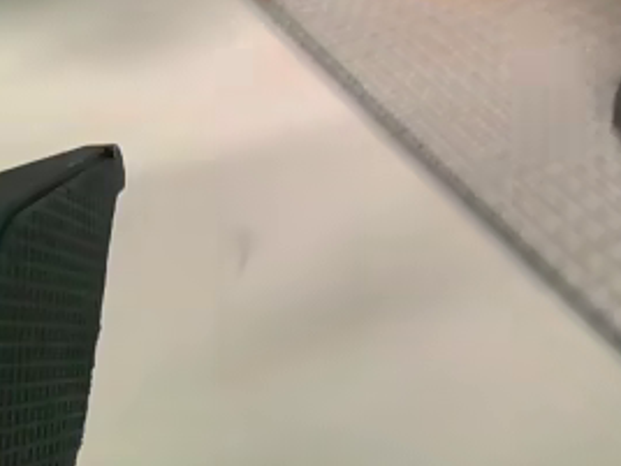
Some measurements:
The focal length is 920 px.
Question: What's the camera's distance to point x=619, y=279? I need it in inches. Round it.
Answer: 14 in

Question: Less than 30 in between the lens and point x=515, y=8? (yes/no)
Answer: yes

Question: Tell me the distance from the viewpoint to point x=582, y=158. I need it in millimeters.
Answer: 401 mm

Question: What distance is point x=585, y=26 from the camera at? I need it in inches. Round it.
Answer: 19 in

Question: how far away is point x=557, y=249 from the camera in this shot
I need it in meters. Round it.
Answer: 0.36 m

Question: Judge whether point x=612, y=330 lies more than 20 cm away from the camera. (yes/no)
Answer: yes

